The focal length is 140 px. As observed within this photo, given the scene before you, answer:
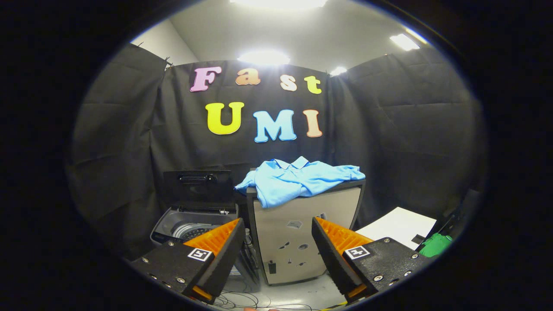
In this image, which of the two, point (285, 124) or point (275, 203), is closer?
point (275, 203)

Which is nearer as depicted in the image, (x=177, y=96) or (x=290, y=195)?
(x=290, y=195)

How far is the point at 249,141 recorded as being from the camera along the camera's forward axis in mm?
1117

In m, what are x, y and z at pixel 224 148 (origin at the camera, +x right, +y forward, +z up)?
(-0.435, 1.062, 0.119)

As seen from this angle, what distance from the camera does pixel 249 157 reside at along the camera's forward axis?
1.119 m

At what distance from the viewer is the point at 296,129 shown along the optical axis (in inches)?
47.88

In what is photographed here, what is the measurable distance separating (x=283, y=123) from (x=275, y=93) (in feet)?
1.144

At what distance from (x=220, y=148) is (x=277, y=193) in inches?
34.91

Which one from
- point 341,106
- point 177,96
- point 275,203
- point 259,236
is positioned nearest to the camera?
point 275,203

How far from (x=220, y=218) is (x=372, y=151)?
47.00 inches

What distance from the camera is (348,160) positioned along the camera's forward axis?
3.871ft

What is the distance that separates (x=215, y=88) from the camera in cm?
99.7

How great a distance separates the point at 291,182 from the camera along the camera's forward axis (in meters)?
0.359

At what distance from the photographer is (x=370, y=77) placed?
0.867 m

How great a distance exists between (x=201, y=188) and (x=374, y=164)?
1.220 metres

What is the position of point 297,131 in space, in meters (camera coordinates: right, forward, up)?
(0.157, 1.219, 0.308)

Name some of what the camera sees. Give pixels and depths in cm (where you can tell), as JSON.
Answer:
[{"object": "white sheet", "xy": [399, 224]}, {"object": "light blue shirt", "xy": [298, 179], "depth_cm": 37.3}, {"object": "top-loading washing machine", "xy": [190, 226], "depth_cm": 54.3}, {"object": "grey box-shaped cabinet", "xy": [302, 233], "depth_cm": 39.2}]

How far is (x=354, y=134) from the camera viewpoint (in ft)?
3.718
